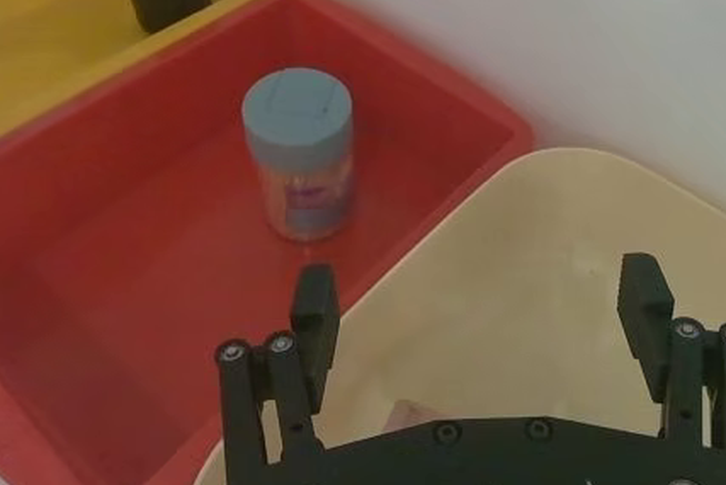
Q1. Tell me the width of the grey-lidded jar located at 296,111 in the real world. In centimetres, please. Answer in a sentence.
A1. Side to side, the width of the grey-lidded jar located at 296,111 is about 4 cm.

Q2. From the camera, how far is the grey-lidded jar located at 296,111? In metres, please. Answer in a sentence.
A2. The distance from the camera to the grey-lidded jar located at 296,111 is 0.30 m.

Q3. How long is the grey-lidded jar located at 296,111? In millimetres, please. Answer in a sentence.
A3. Along its longest axis, the grey-lidded jar located at 296,111 measures 87 mm.

